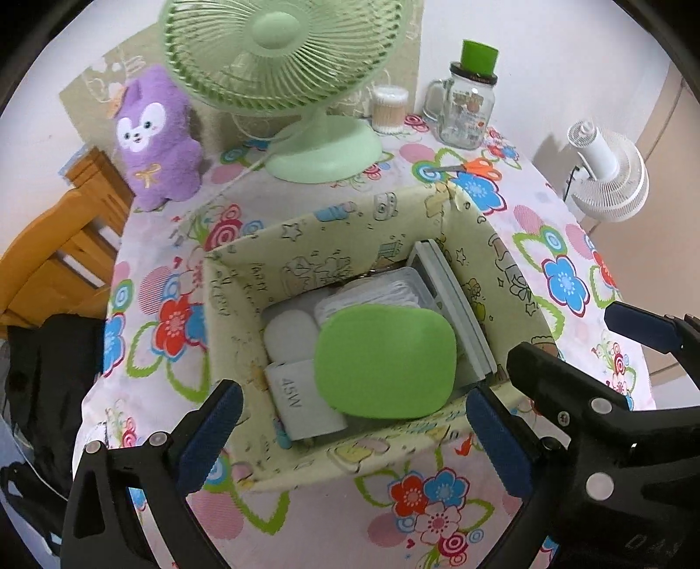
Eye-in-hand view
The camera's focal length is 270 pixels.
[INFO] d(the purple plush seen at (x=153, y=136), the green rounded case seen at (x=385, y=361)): 39.9 cm
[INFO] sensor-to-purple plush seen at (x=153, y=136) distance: 23.3 cm
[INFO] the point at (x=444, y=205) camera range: 19.4 cm
